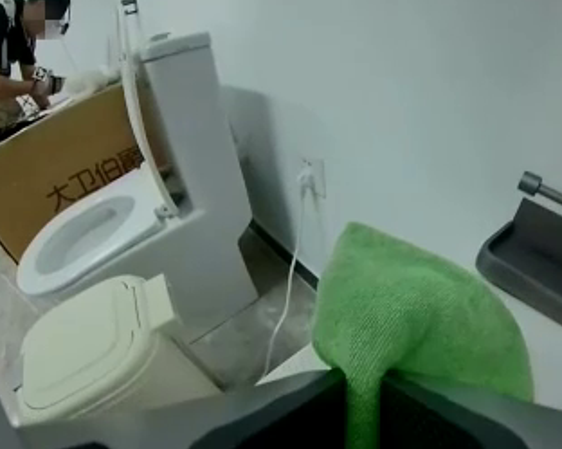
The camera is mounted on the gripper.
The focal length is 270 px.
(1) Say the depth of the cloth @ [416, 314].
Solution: Approximately 9.1 centimeters.
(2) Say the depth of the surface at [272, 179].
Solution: Approximately 71.4 centimeters.
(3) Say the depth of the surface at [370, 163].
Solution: Approximately 37.5 centimeters.
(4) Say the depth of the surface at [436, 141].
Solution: Approximately 26.0 centimeters.
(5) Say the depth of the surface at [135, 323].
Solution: Approximately 38.6 centimeters.
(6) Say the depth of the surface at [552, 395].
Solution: Approximately 9.5 centimeters.
